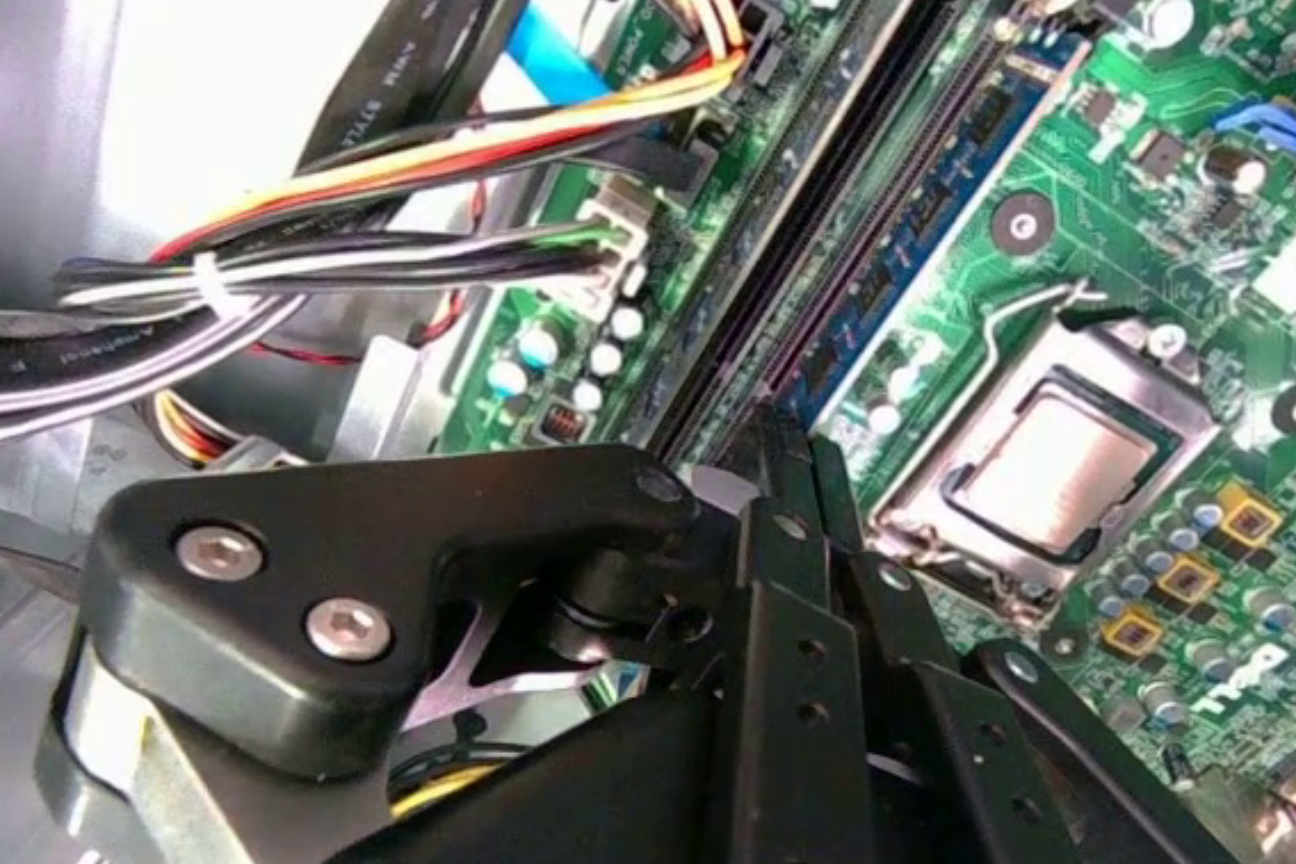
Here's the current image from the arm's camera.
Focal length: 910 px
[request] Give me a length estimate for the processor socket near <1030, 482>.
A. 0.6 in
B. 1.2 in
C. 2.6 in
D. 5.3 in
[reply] C. 2.6 in
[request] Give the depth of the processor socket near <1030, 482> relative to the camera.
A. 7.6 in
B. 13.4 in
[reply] A. 7.6 in
